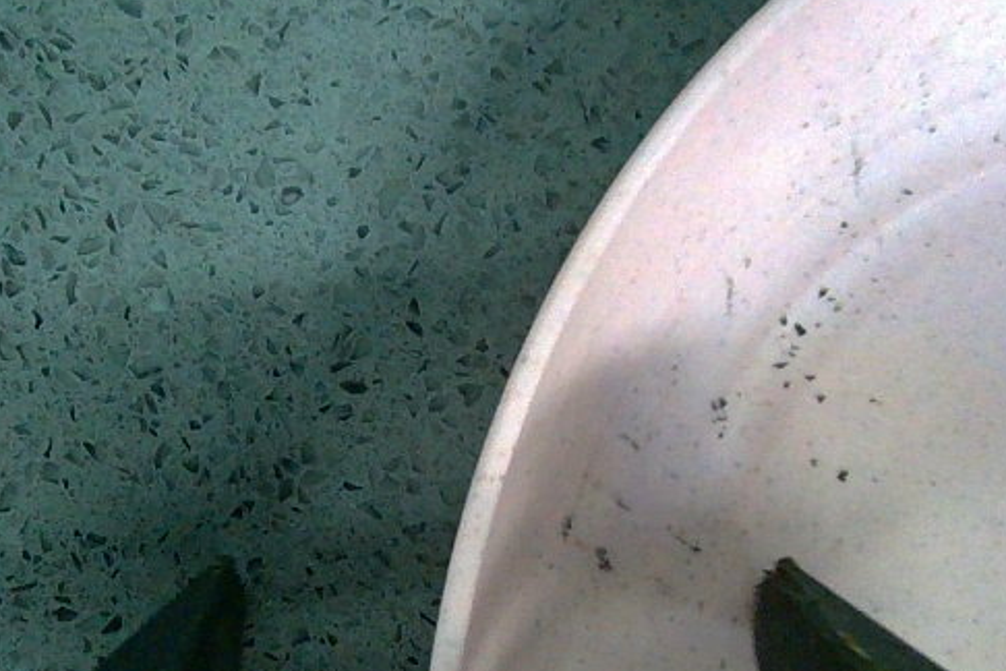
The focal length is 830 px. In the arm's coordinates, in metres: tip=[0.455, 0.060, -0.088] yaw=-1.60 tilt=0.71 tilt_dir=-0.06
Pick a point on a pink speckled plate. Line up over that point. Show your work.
Pink speckled plate: pixel (806, 346)
Where the gripper would land: (493, 590)
Error right in the image ≈ 0.042 m
Error up in the image ≈ 0.033 m
Image right, in the arm's axes = (cos(yaw), sin(yaw)) = (cos(-1.60), sin(-1.60)) = (-0.029, -1.000)
Image up, in the arm's axes = (-sin(yaw), cos(yaw)) = (1.000, -0.029)
Move = error right · image right + error up · image up = 0.042 · (-0.029, -1.000) + 0.033 · (1.000, -0.029) = (0.032, -0.043) m
New position = tip + move = (0.455, 0.060) + (0.032, -0.043) = (0.487, 0.017) m
Length of the move = √(0.032² + (-0.043)²) = 0.054 m
Lined up before the move (within 0.02 m)? 0.054 ≥ 0.02, so no
